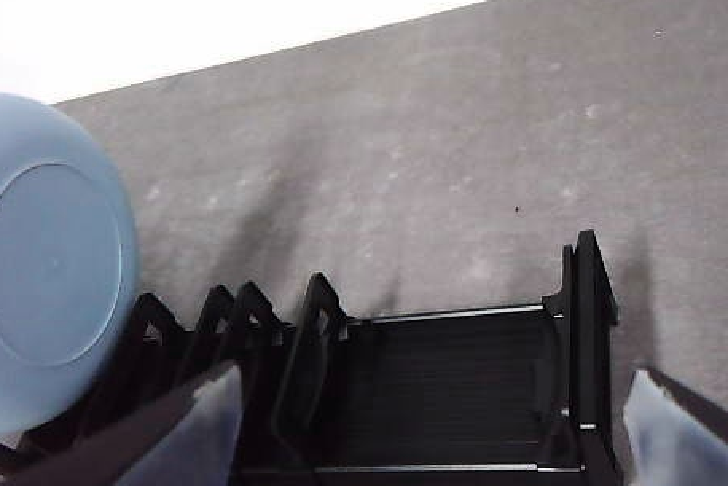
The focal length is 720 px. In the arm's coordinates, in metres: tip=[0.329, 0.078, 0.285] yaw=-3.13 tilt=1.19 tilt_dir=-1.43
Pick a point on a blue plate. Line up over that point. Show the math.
Blue plate: at (26, 262)
Going straight down, the gripper lands: below the picture
Error right in the picture: about -0.250 m
Error up in the picture: about 0.183 m
Picture right, in the arm's axes = (cos(yaw), sin(yaw)) = (cos(-3.13), sin(-3.13)) = (-1.000, -0.012)
Picture up, in the arm's axes = (-sin(yaw), cos(yaw)) = (0.012, -1.000)
Move = error right * picture right + error up * picture up = -0.250 * (-1.000, -0.012) + 0.183 * (0.012, -1.000) = (0.252, -0.180) m
Target = tip + move = (0.329, 0.078) + (0.252, -0.180) = (0.581, -0.102) m
Length of the move = sqrt(0.252^2 + (-0.180)^2) = 0.310 m
Already lined up (within 0.02 m)? 0.310 >= 0.02, so no
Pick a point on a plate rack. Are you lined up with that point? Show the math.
Plate rack: at (440, 405)
Going straight down, the gripper lands: below the picture
Error right in the picture: about -0.075 m
Error up in the picture: about 0.165 m
Picture right, in the arm's axes = (cos(yaw), sin(yaw)) = (cos(-3.13), sin(-3.13)) = (-1.000, -0.012)
Picture up, in the arm's axes = (-sin(yaw), cos(yaw)) = (0.012, -1.000)
Move = error right * picture right + error up * picture up = -0.075 * (-1.000, -0.012) + 0.165 * (0.012, -1.000) = (0.077, -0.164) m
Target = tip + move = (0.329, 0.078) + (0.077, -0.164) = (0.406, -0.086) m
Length of the move = sqrt(0.077^2 + (-0.164)^2) = 0.181 m
Lined up (within 0.02 m)? 0.181 >= 0.02, so no
